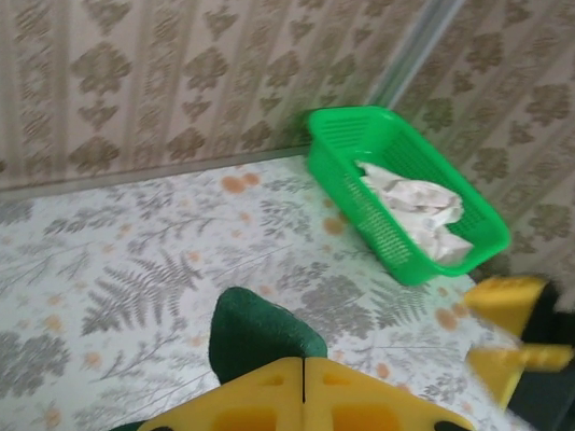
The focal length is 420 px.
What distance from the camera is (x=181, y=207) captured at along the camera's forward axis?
0.617 metres

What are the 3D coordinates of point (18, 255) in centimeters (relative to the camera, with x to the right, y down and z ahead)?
(-30.6, 4.6, 47.8)

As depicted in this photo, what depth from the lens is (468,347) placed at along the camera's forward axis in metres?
0.650

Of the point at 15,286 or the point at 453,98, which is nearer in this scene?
the point at 15,286

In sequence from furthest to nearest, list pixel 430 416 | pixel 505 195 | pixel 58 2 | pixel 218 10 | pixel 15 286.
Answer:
pixel 505 195 > pixel 218 10 > pixel 15 286 > pixel 58 2 > pixel 430 416

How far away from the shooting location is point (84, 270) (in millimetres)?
496

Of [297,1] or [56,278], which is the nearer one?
[56,278]

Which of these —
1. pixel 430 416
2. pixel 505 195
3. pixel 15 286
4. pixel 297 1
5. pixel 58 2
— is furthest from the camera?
pixel 505 195

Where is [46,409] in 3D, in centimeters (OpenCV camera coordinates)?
(-22.6, 18.3, 39.1)

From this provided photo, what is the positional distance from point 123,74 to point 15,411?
1.247ft

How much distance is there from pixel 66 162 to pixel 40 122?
0.250 ft

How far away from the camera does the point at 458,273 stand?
24.16 inches

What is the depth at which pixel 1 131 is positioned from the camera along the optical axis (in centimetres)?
48.6

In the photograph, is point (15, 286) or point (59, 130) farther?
point (59, 130)

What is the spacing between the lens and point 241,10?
0.545 meters

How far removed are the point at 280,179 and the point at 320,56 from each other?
21.6cm

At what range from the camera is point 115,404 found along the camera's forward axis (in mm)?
415

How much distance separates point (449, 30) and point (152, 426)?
2.790ft

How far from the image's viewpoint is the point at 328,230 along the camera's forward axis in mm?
707

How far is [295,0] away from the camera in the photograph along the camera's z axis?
0.583 meters

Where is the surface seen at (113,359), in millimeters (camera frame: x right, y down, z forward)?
(-184, 153, 443)

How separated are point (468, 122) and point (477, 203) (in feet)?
0.492

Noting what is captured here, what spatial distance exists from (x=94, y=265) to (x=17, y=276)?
7.8 centimetres
